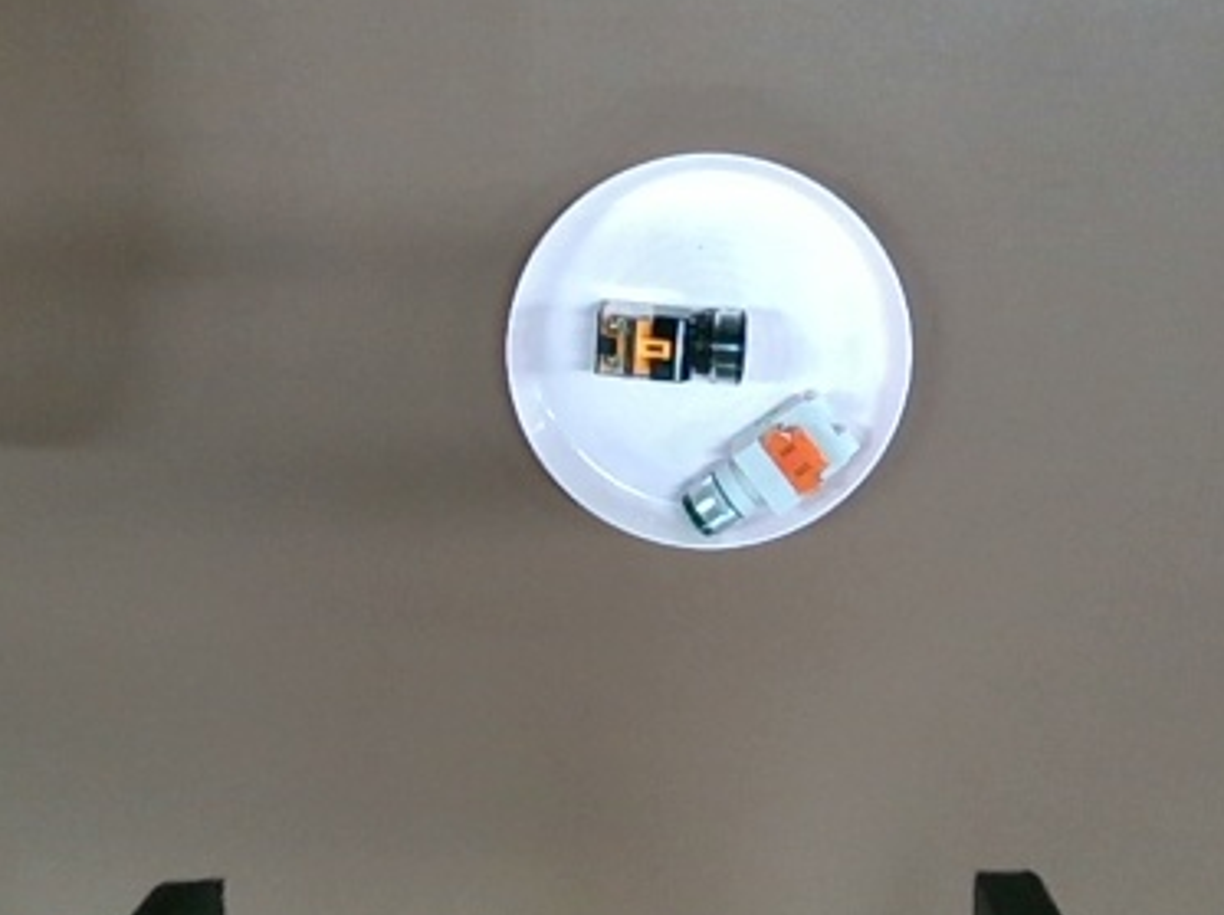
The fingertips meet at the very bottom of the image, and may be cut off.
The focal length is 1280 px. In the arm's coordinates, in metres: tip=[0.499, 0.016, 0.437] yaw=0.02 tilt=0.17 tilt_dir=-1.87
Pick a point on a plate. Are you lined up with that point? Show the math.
Plate: pixel (687, 227)
Spot straight below the gripper: (700, 314)
Error right in the picture ≈ -0.006 m
Error up in the picture ≈ 0.035 m
Picture right, in the arm's axes = (cos(yaw), sin(yaw)) = (cos(0.02), sin(0.02)) = (1.000, 0.020)
Picture up, in the arm's axes = (-sin(yaw), cos(yaw)) = (-0.020, 1.000)
Move = error right × picture right + error up × picture up = -0.006 × (1.000, 0.020) + 0.035 × (-0.020, 1.000) = (-0.007, 0.035) m
New position = tip + move = (0.499, 0.016) + (-0.007, 0.035) = (0.492, 0.051) m
Distance to move = √((-0.007)² + 0.035²) = 0.036 m
Lined up (within 0.02 m)? 0.036 ≥ 0.02, so no
